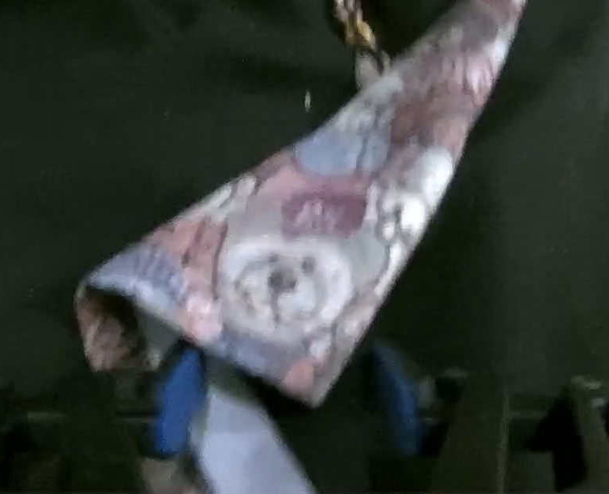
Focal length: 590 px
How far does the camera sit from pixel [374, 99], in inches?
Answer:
About 7.6 inches.
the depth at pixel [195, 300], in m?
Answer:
Looks like 0.138 metres.
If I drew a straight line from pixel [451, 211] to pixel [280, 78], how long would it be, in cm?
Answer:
8.4 centimetres
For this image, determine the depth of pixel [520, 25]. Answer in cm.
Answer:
The camera is 21.6 centimetres from pixel [520, 25].
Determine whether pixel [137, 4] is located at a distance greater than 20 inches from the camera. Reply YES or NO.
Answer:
NO
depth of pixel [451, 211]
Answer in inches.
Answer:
Maybe 6.8 inches.
